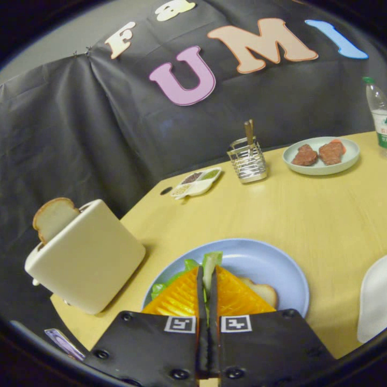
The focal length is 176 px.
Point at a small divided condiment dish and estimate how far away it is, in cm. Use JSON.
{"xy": [196, 184], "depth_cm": 54.9}
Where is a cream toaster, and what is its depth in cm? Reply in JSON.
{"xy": [90, 259], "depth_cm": 23.0}
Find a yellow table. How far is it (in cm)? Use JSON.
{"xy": [335, 209], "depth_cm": 23.0}
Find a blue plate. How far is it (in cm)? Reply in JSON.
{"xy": [276, 264], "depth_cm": 18.6}
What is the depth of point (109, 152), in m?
0.828
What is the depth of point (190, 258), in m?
0.237
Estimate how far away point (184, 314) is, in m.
0.076
